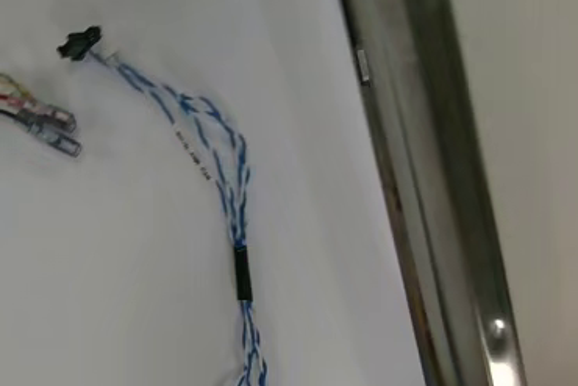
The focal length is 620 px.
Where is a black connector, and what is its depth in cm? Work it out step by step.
Position in the image: (75, 44)
Opposite edges: (65, 59), (94, 26)
Span in pixels = √((94 − 65)² + (59 − 26)²) = 44 px
Actual span ≈ 1.4 cm
Distance = focal length × actual span / span in pixels = 620 × 1.4 / 44 = 19.7 cm
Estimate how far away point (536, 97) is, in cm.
20.3
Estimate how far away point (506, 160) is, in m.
0.209
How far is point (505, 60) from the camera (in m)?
0.200
